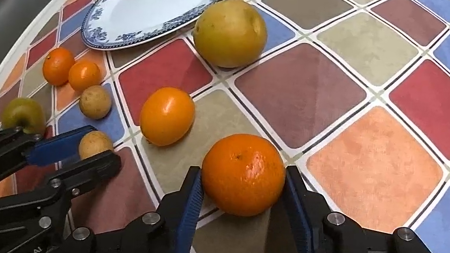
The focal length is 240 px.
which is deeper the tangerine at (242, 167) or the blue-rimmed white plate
I'd go with the blue-rimmed white plate.

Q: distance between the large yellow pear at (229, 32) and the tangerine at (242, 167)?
Just about 0.083 m.

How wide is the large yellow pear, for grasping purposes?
0.048 m

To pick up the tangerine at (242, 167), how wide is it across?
Best guess: 0.037 m.

